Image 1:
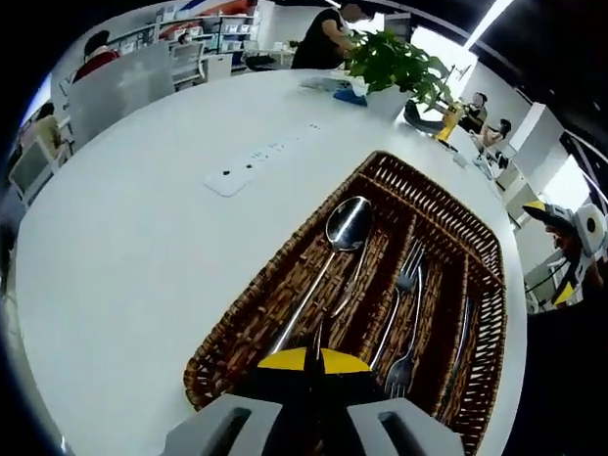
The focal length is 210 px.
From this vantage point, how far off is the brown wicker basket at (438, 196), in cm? 26.8 cm
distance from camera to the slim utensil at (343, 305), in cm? 17.6 cm
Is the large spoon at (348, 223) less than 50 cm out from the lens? yep
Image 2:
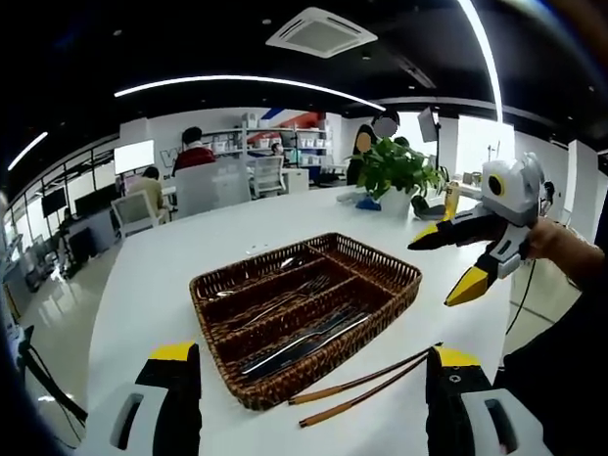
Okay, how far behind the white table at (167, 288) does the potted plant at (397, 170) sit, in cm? 32.4 cm
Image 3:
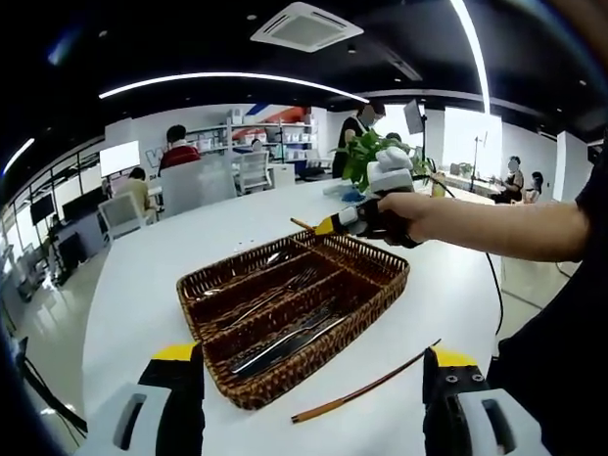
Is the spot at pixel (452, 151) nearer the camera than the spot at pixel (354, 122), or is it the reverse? the spot at pixel (354, 122)
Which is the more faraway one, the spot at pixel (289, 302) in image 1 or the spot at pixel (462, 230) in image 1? the spot at pixel (462, 230) in image 1
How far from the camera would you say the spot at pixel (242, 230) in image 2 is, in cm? 69.7 cm
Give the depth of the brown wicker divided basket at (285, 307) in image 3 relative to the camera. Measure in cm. 27.9 cm
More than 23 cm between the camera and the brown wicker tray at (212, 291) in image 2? yep
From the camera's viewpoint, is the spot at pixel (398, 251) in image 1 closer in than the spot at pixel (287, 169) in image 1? yep
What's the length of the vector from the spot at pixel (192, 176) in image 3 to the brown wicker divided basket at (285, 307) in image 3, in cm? 106.4 cm
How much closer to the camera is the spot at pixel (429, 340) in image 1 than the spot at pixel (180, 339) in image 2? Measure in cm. 9.3 cm
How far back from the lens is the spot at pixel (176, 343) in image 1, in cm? 13.6 cm
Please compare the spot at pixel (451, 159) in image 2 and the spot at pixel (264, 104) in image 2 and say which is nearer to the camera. the spot at pixel (451, 159) in image 2
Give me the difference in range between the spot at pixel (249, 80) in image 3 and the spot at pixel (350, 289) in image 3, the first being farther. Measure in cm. 306.0 cm
